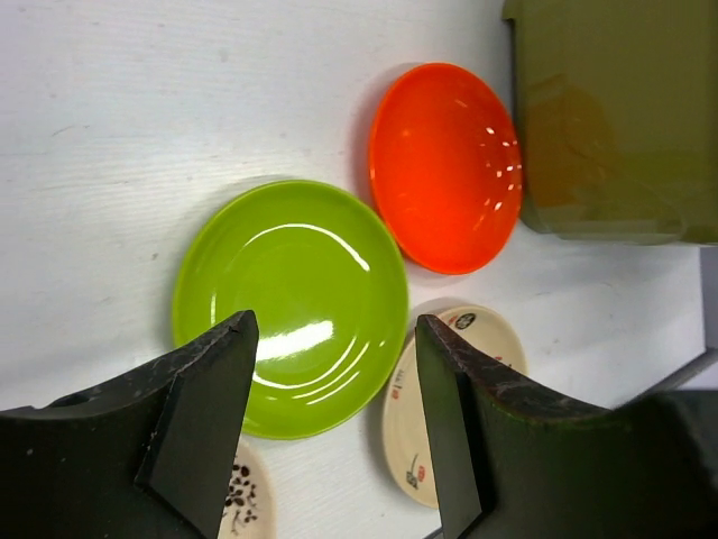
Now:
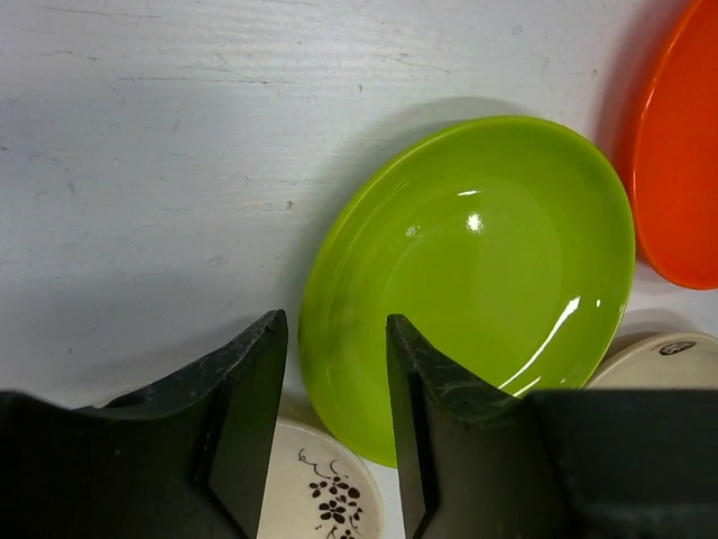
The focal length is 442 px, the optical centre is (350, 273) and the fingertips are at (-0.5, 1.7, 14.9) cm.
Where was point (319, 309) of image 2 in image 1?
[183, 322]
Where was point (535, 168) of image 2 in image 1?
[317, 211]
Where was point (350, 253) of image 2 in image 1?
[201, 280]
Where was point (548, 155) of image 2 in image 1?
[322, 202]
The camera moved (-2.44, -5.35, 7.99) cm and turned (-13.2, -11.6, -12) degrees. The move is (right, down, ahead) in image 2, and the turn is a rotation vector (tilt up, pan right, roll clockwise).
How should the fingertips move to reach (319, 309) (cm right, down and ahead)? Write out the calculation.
Match in image 1: (183, 322)
Lens distortion: small
Without the rotation = (183, 322) rotated by (13.2, 11.6, 12) degrees = (282, 195)
Shift in y = 195 - 309 = -114 px
Pixels from centre = 195 - 273 = -78 px
Depth = (focal length · move down - pixels from centre · move ahead) / shift = (442 · (-5.35) - (-78) · 7.99) / (-114) = (-2364.7 - (-623.22)) / (-114) = -1741.48 / (-114) = 15.3 cm
Right of the camera = (x - centre x) · depth / focal length = (319 - 350) · 15.3 / 442 = -1.1 cm
Down from the camera = (y - centre y) · depth / focal length = (309 - 273) · 15.3 / 442 = 1.2 cm
From the fingertips = (right, down, depth) - fingertips = (-1.1, 1.2, 15.3) - (-0.5, 1.7, 14.9) = (-0.6, -0.5, 0.4) cm
Would the fingertips close on that exact spot? maybe
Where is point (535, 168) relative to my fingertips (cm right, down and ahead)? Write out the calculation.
Match in image 1: (317, 211)
Lens distortion: small
Without the rotation = (317, 211) rotated by (13.2, 11.6, 12) degrees = (433, 105)
Shift in x = 433 - 535 = -102 px
Pixels from centre = 433 - 350 = 83 px
Depth = (focal length · move right - pixels from centre · move ahead) / shift = (442 · (-2.44) - 83 · 7.99) / (-102) = (-1078.48 - 663.17) / (-102) = -1741.65 / (-102) = 17.1 cm
Right of the camera = (x - centre x) · depth / focal length = (535 - 350) · 17.1 / 442 = 7.2 cm
Down from the camera = (y - centre y) · depth / focal length = (168 - 273) · 17.1 / 442 = -4.1 cm
From the fingertips = (right, down, depth) - fingertips = (7.2, -4.1, 17.1) - (-0.5, 1.7, 14.9) = (7.7, -5.8, 2.2) cm
Would the fingertips close on that exact spot? no
